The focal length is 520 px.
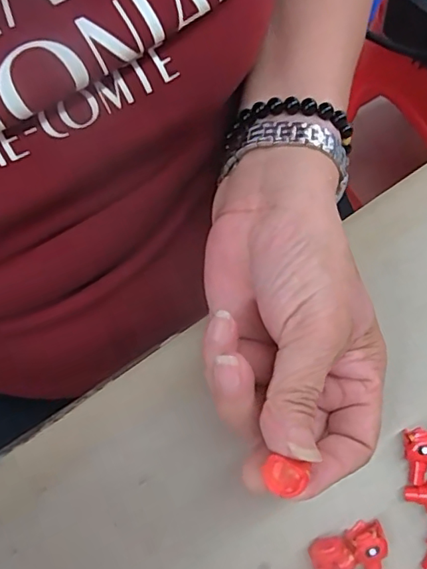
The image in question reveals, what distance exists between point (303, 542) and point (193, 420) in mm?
77

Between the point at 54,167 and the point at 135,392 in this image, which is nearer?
the point at 54,167

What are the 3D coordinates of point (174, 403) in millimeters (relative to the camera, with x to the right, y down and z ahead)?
(-19, 60, 266)

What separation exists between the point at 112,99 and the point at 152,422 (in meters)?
0.15

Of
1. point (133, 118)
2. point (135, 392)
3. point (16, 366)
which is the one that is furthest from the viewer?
point (16, 366)

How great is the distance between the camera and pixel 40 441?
0.908 ft

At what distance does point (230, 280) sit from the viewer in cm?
23.2

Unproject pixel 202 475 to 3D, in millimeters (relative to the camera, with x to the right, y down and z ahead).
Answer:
(-4, 92, 252)

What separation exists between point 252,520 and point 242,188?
0.16 m

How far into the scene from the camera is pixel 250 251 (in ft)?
0.74

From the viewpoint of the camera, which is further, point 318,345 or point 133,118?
point 133,118

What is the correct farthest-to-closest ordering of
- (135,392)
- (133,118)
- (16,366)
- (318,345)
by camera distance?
(16,366), (135,392), (133,118), (318,345)

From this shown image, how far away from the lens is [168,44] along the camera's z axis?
21.1 cm

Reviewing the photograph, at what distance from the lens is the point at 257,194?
0.23m

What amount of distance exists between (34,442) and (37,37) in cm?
19.0

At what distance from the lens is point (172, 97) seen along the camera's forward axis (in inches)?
8.80

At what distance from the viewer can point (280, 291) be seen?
0.21m

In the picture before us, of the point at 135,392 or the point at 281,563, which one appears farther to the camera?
the point at 135,392

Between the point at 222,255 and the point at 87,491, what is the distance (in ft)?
0.44

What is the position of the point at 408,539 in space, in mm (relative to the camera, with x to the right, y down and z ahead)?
(91, 120, 234)

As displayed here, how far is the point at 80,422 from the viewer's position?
0.904ft

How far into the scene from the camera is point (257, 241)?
0.22m
